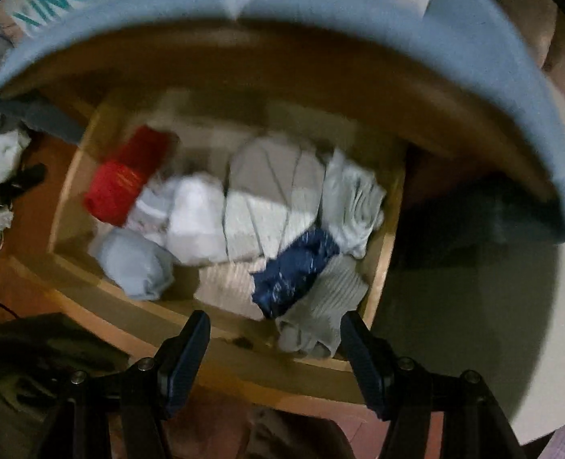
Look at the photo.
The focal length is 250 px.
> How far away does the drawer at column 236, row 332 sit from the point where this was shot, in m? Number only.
0.202
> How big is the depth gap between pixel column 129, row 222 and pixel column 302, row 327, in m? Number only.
0.061
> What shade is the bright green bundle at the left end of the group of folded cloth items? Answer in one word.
Red
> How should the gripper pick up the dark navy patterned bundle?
Pinch it gently around its middle and lift it straight up so it doesn't unroll or drag the neighbouring bundles.
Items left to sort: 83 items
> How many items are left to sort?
There are 83 items left to sort.
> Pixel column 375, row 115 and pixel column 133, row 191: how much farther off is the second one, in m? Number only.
0.117
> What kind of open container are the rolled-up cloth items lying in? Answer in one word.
Drawer
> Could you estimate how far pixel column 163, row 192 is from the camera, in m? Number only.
0.256
